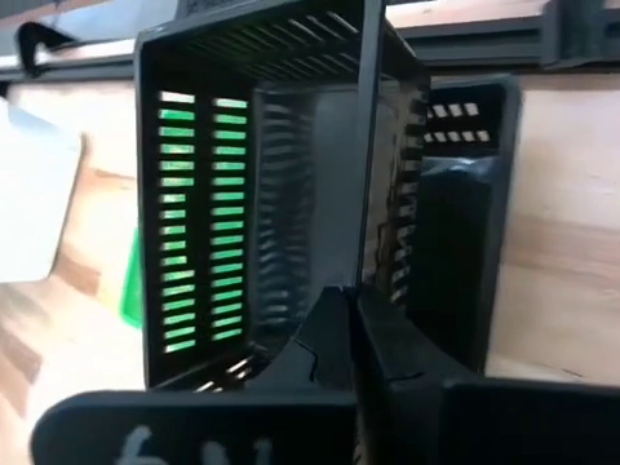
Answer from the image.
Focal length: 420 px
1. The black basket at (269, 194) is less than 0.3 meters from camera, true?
Yep.
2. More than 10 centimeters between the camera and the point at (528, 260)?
Yep.
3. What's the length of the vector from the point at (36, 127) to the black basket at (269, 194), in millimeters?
About 360 millimeters.
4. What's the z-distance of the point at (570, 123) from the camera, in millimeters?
About 204 millimeters.
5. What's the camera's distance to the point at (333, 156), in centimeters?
About 18.2 centimeters.
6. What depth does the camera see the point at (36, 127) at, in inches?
About 16.7 inches.
